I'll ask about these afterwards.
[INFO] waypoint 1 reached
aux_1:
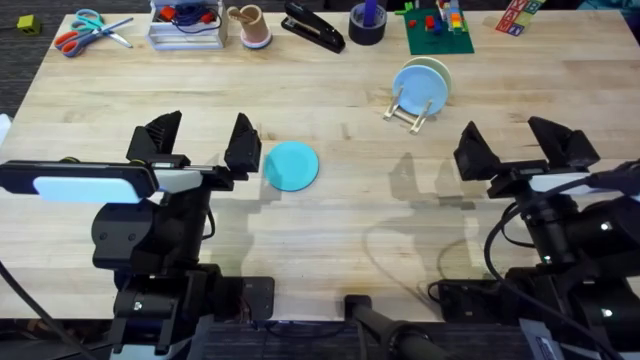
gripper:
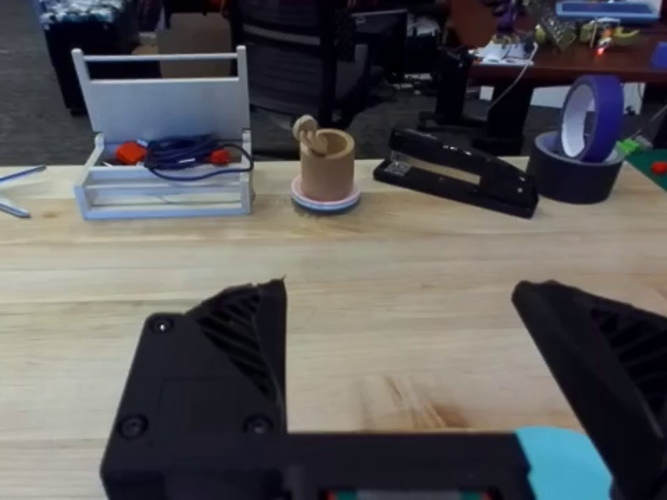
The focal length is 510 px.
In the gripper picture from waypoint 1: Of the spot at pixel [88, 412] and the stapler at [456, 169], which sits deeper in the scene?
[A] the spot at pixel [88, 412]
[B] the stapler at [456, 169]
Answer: [B] the stapler at [456, 169]
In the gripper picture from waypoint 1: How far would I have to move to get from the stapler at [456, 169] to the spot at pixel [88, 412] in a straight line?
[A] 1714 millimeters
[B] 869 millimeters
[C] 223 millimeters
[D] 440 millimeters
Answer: [D] 440 millimeters
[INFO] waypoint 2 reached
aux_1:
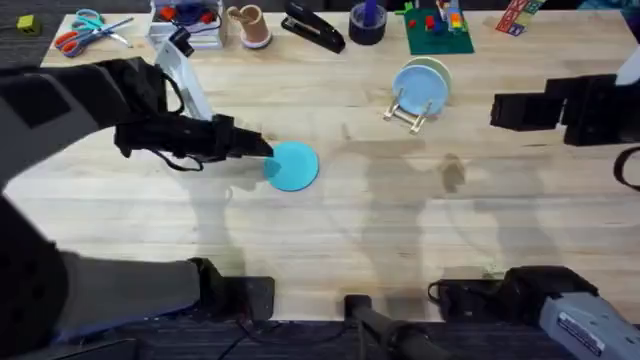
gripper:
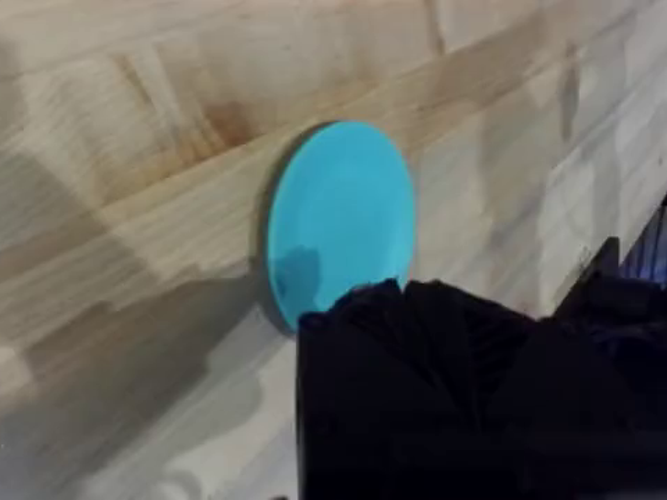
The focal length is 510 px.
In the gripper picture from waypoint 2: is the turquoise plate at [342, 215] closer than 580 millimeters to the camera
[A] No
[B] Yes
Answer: [B] Yes
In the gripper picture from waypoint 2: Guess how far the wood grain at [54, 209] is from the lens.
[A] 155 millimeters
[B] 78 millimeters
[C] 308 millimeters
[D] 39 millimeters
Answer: [A] 155 millimeters
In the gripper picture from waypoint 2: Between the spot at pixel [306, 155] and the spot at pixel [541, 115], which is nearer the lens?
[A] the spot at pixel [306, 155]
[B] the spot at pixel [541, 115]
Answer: [A] the spot at pixel [306, 155]
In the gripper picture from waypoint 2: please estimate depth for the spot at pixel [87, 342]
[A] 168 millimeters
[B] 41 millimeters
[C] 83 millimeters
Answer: [A] 168 millimeters
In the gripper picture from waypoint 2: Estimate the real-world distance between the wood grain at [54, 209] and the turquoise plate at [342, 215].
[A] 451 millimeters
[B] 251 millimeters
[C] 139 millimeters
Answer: [C] 139 millimeters
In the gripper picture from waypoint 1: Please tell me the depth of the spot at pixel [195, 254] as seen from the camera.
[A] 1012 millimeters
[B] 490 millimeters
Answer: [B] 490 millimeters
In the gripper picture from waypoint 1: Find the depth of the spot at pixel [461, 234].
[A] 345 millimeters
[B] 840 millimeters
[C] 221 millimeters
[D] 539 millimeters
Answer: [D] 539 millimeters
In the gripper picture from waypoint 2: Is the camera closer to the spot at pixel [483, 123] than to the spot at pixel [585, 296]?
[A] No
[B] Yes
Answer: [B] Yes
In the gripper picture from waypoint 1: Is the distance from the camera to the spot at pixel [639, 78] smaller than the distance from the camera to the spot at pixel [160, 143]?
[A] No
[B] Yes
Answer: [A] No
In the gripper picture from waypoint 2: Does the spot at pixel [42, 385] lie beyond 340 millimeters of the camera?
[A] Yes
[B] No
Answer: [B] No
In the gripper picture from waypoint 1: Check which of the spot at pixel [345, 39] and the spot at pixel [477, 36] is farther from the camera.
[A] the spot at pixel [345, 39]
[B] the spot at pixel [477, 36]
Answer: [A] the spot at pixel [345, 39]
